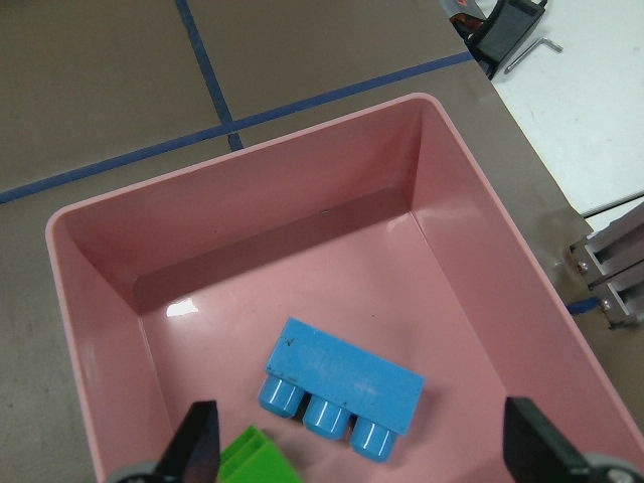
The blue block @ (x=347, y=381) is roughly 5.7 cm across.
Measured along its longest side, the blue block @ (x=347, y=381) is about 9.4 cm.
